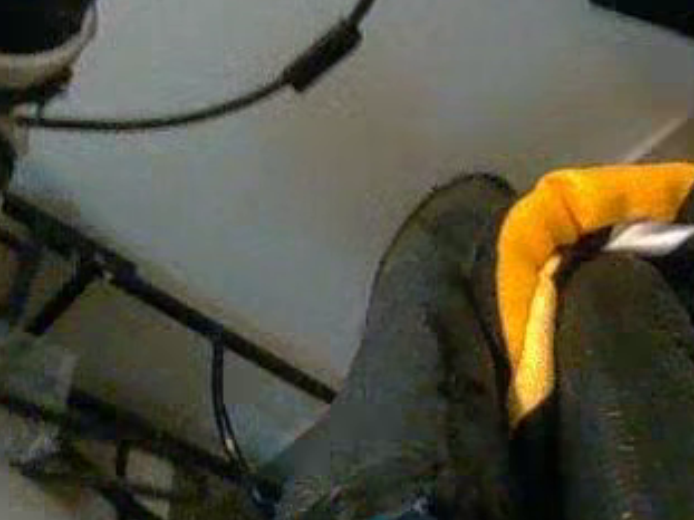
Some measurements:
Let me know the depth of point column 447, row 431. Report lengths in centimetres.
6.6 cm
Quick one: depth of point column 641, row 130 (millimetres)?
985 mm
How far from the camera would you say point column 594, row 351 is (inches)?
2.8 in
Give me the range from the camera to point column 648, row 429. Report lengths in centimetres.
6.4 cm
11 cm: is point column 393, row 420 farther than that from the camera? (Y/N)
N
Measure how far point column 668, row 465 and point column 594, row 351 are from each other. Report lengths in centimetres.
1.3 cm
